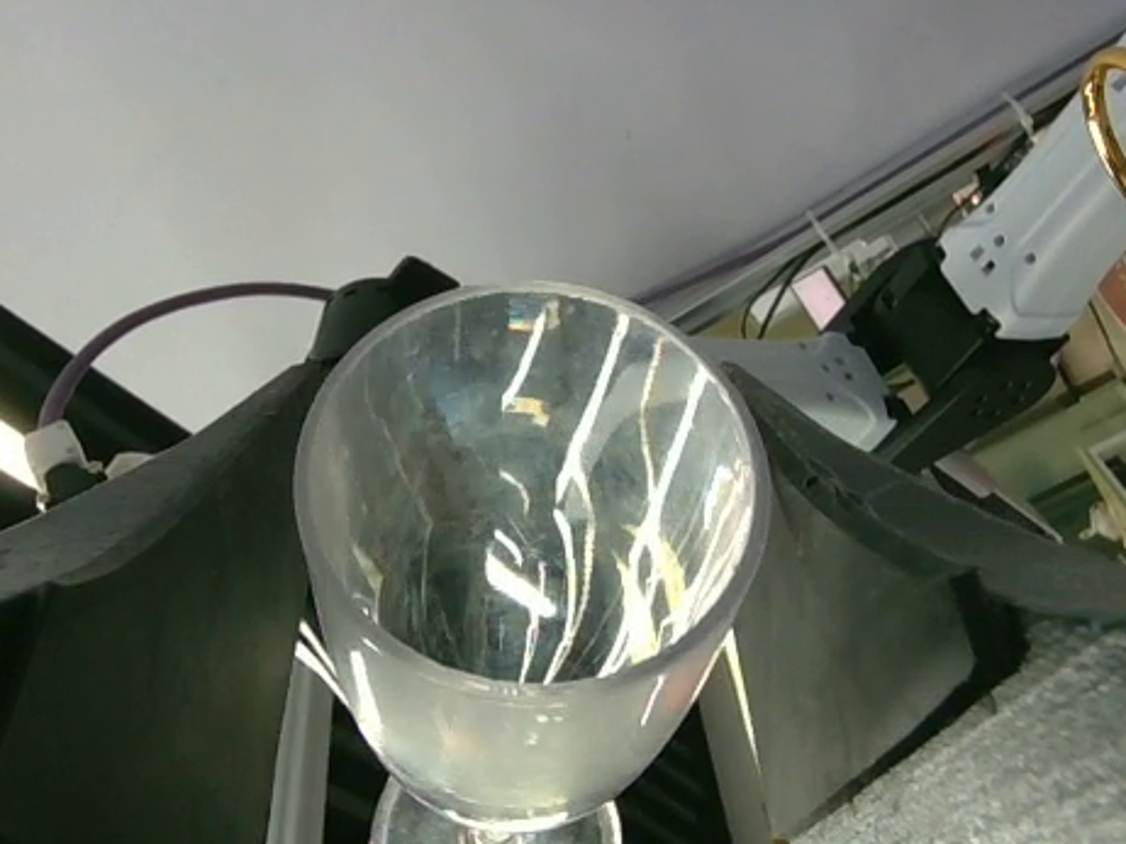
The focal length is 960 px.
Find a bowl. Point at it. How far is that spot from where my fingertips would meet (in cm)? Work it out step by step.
Where the fingertips would meet: pixel (512, 396), depth ≈ 14.9 cm
Bowl: pixel (525, 530), depth ≈ 16.9 cm
Forward = object depth - fingertip depth = 16.9 - 14.9 = 2.0 cm
Right of the fingertips ≈ 0.2 cm
Down from the fingertips ≈ 2.6 cm
Distance = sqrt(forward^2 + right^2 + down^2) = sqrt(2.0^2 + 0.2^2 + 2.6^2) = 3.3 cm
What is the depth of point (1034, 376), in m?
0.48
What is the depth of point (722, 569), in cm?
12.3
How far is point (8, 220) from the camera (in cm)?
71.0
